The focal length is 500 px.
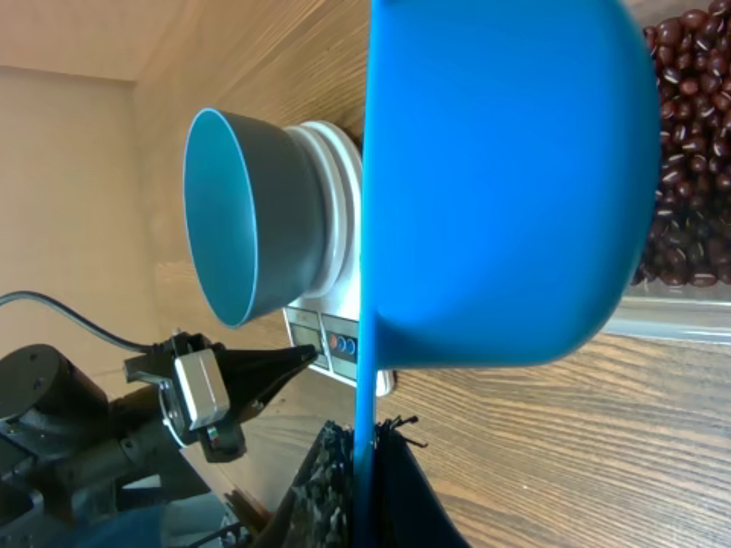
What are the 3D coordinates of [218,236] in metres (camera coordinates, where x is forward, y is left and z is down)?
(0.452, 0.134, -0.034)

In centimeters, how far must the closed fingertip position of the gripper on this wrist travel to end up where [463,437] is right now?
25.5

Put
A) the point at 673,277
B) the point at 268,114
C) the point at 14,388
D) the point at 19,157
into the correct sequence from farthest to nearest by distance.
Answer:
the point at 19,157 → the point at 268,114 → the point at 14,388 → the point at 673,277

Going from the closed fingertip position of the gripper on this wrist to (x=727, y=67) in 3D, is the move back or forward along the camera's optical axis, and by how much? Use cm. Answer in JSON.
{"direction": "forward", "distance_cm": 5.8}

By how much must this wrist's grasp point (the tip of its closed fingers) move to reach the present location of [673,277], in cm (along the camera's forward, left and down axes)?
(7.3, -10.5, -3.3)

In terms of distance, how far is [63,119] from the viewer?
86.6 centimetres

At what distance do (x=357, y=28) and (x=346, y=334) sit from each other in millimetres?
239

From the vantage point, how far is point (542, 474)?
0.916ft

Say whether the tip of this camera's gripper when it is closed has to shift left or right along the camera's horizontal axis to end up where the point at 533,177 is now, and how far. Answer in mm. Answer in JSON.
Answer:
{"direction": "right", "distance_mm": 28}

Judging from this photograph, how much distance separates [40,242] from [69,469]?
26.79 inches

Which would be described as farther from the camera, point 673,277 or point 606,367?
point 606,367

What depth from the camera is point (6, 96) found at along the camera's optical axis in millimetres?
810

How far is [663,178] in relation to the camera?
0.554ft

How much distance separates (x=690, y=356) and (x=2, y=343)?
1.04 m

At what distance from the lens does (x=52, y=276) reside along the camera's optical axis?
913mm

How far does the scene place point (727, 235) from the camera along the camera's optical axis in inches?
6.06

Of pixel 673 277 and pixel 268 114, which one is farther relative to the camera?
pixel 268 114

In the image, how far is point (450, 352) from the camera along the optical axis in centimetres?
9.2

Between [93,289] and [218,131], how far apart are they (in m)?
0.71

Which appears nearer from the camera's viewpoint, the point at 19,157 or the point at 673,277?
the point at 673,277

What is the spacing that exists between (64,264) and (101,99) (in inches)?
12.18

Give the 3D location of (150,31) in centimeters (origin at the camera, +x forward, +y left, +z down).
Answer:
(73.2, 32.0, -36.1)

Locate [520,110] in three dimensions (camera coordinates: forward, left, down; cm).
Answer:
(8.4, -2.6, -2.8)

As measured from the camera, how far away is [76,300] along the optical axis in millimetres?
950

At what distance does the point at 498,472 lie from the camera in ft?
1.01

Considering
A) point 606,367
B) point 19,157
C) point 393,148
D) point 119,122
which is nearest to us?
point 393,148
